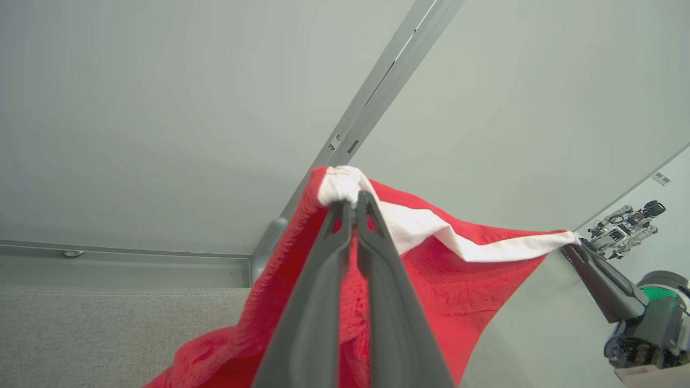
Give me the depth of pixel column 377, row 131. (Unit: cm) Approx. 55.7 cm.
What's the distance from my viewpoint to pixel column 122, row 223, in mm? Approx. 505 mm.
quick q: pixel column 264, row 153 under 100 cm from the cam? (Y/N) Y.
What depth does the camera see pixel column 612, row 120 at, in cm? Approx. 78.9 cm.
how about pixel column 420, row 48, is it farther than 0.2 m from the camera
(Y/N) Y.
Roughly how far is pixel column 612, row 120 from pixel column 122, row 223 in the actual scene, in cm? Approx. 134.1 cm.
